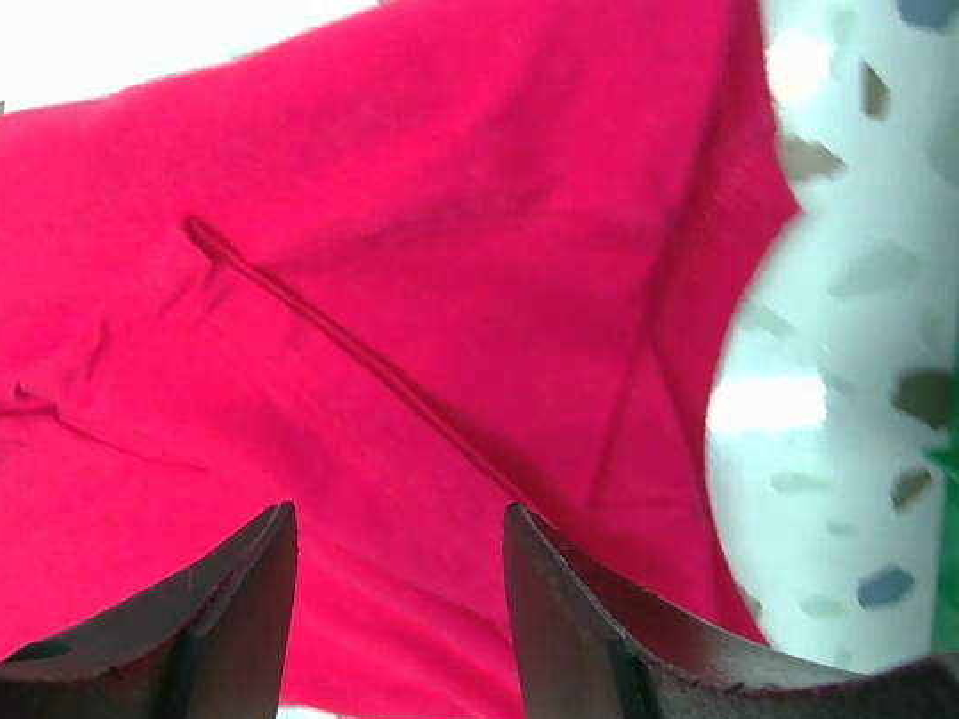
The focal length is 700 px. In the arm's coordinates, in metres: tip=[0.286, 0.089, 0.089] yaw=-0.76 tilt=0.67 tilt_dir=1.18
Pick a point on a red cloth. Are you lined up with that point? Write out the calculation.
Red cloth: pixel (402, 271)
Going straight down, the gripper lands at: (463, 441)
Error right in the image ≈ -0.019 m
Error up in the image ≈ 0.050 m
Image right, in the arm's axes = (cos(yaw), sin(yaw)) = (cos(-0.76), sin(-0.76)) = (0.725, -0.689)
Image up, in the arm's axes = (-sin(yaw), cos(yaw)) = (0.689, 0.725)
Move = error right × image right + error up × image up = -0.019 × (0.725, -0.689) + 0.050 × (0.689, 0.725) = (0.021, 0.049) m
Target = tip + move = (0.286, 0.089) + (0.021, 0.049) = (0.307, 0.138) m
Distance to move = √(0.021² + 0.049²) = 0.053 m
Lined up (within 0.02 m)? 0.053 ≥ 0.02, so no
